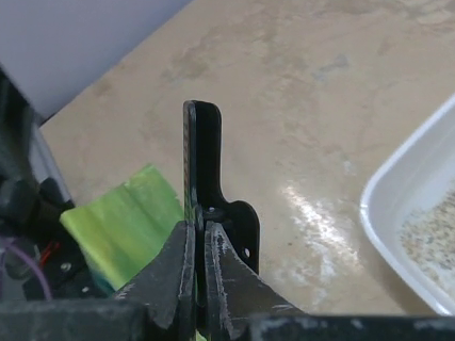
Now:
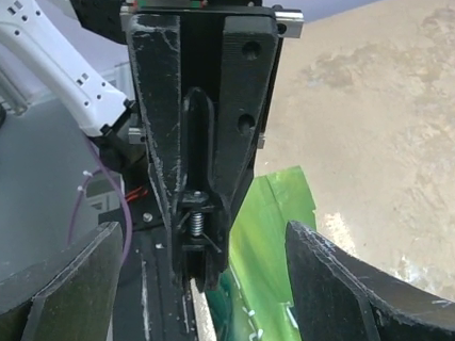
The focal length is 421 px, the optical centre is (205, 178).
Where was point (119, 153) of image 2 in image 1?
[8, 220]
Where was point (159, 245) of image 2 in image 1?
[85, 288]
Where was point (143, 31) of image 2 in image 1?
moved
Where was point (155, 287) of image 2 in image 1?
hidden
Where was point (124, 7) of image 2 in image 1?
moved
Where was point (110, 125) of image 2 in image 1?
out of view
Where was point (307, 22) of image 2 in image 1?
[155, 31]
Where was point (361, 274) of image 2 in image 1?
on the gripper
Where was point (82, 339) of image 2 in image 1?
on the gripper
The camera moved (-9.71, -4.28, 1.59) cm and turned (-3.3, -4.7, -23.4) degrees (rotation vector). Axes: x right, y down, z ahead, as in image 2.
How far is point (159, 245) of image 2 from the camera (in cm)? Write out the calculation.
In image 1: (85, 288)
Lens distortion: small
With the camera's turn undone = (85, 288) rotated by (3.3, 4.7, 23.4) degrees = (94, 213)
Parallax in x = 94 - 159 = -65 px
Pixels from centre = 94 - 205 = -111 px
Depth = (focal length * move right - pixels from centre * move ahead) / parallax = (421 * (-9.71) - (-111) * 1.59) / (-65) = (-4087.91 - (-176.49)) / (-65) = -3911.42 / (-65) = 60.2 cm
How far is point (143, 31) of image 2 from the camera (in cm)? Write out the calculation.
In image 1: it moved, so can't triangulate
Depth by eye ≈ 16.6 cm
